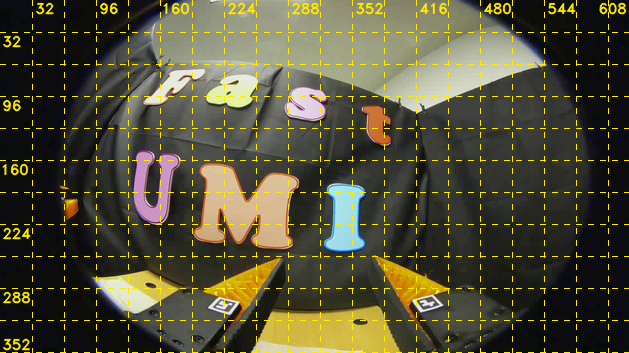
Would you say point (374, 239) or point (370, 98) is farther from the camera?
point (370, 98)
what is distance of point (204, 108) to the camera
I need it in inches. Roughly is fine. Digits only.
24
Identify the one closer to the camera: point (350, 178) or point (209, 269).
point (209, 269)
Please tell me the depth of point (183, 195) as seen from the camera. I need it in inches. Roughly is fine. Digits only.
20
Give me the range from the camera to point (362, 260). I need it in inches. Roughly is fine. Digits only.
23
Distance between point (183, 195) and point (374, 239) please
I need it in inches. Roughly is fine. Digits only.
30
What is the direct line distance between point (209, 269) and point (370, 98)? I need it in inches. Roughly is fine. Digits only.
48
